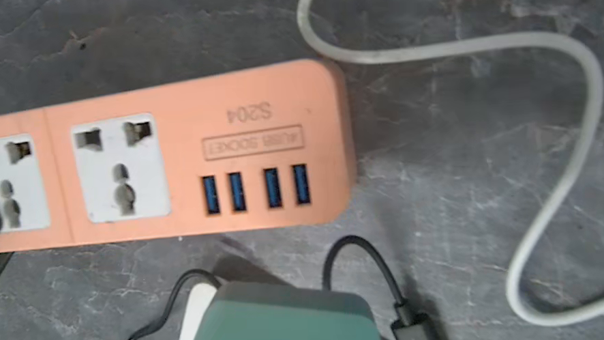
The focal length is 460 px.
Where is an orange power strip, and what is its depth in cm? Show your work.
Location: (229, 152)
Edges: (133, 91), (156, 237)
Size in the image = √((156 − 133)² + (237 − 91)²) = 148 px
True size ≈ 4.8 cm
Distance from the camera = focal length × true size ÷ size in the image = 460 × 4.8 ÷ 148 = 14.9 cm
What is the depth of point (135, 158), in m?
0.159
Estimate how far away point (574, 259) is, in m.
0.145
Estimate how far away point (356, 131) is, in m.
0.169
